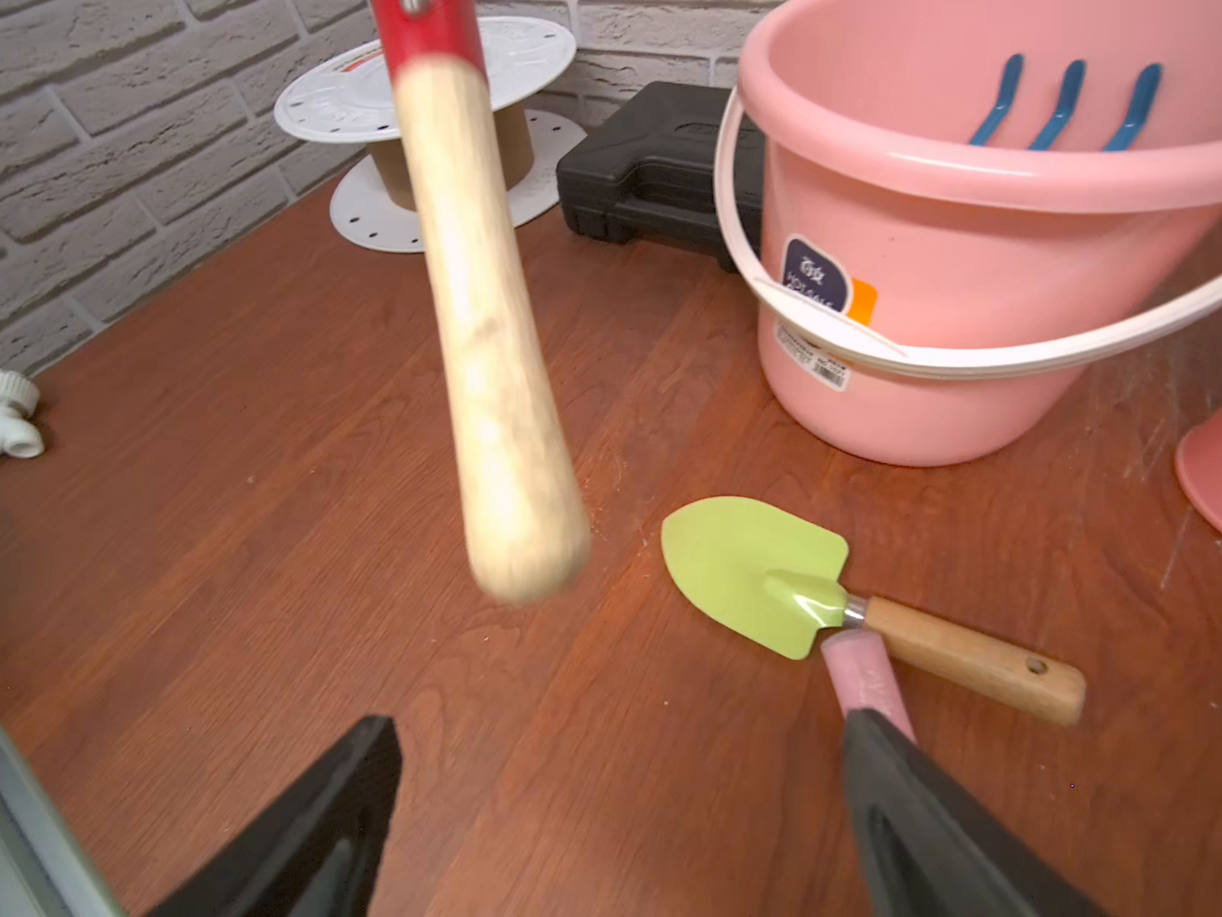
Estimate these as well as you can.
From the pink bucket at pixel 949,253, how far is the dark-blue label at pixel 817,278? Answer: 2.2 in.
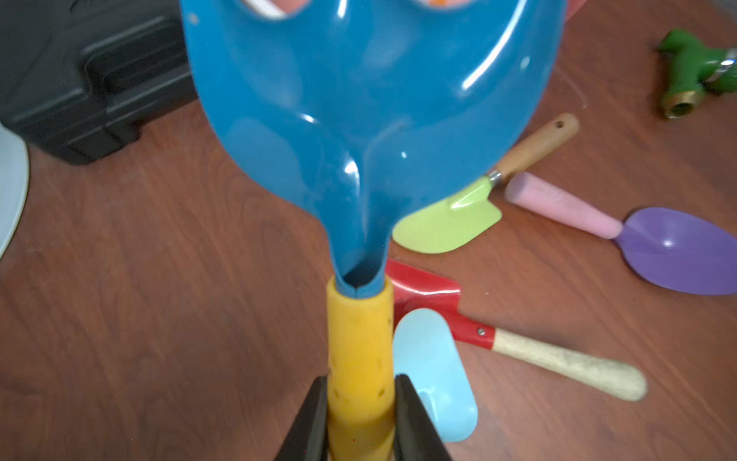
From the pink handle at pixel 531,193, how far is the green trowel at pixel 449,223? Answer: 2.7 in.
